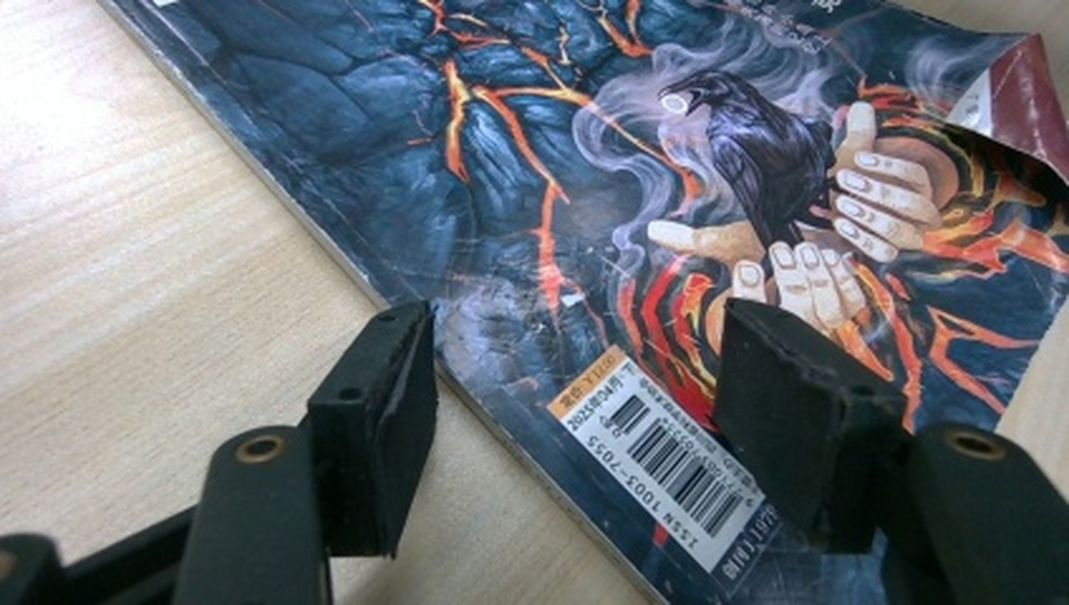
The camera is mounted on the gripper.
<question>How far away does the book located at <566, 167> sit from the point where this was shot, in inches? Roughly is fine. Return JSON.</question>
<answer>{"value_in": 5}</answer>
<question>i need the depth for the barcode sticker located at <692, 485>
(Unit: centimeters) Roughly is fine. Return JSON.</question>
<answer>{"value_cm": 9}</answer>
